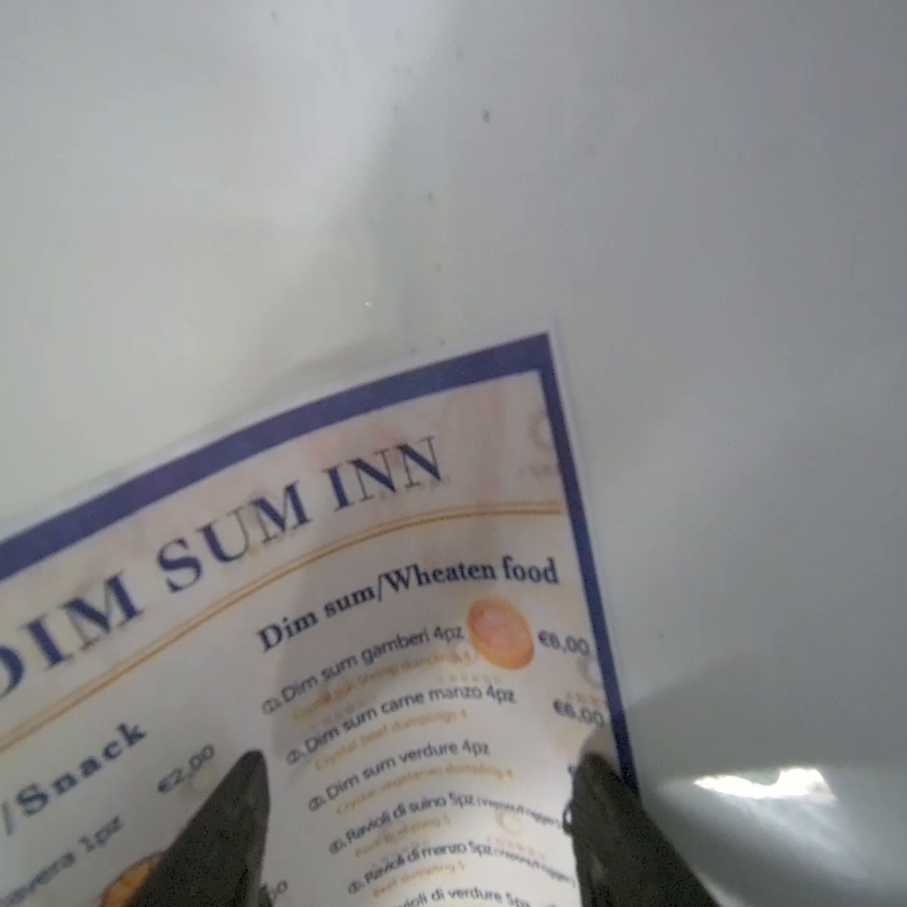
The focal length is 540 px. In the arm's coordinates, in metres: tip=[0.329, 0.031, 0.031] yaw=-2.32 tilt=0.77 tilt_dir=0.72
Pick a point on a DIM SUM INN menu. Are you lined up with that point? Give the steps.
DIM SUM INN menu: at (319, 595)
Spot straight below the gripper: (485, 737)
Error right in the picture ≈ -0.026 m
Error up in the picture ≈ 0.026 m
Picture right, in the arm's axes = (cos(yaw), sin(yaw)) = (cos(-2.32), sin(-2.32)) = (-0.681, -0.732)
Picture up, in the arm's axes = (-sin(yaw), cos(yaw)) = (0.732, -0.681)
Move = error right * picture right + error up * picture up = -0.026 * (-0.681, -0.732) + 0.026 * (0.732, -0.681) = (0.037, 0.001) m
New position = tip + move = (0.329, 0.031) + (0.037, 0.001) = (0.366, 0.032) m
Distance to move = sqrt(0.037^2 + 0.001^2) = 0.037 m
Lined up (within 0.02 m)? 0.037 >= 0.02, so no
